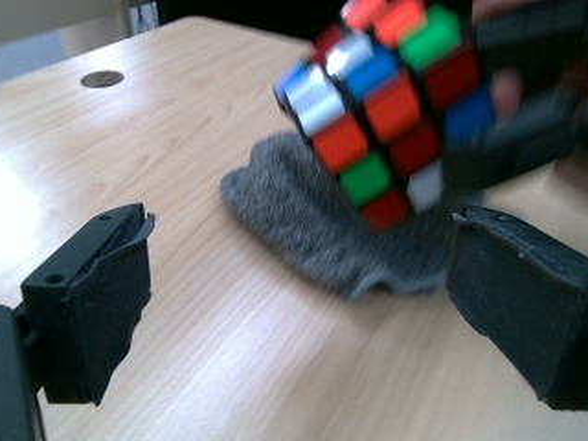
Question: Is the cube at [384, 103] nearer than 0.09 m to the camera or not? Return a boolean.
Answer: False

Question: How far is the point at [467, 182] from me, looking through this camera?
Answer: 0.14 m

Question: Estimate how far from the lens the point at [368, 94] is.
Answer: 0.14 m

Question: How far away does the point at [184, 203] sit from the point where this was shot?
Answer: 0.30 m

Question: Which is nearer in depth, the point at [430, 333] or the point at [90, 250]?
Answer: The point at [90, 250]

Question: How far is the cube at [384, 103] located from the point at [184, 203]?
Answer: 0.19 m

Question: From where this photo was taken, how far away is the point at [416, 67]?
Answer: 0.14 m

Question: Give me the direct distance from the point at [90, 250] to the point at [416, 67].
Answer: 0.12 m

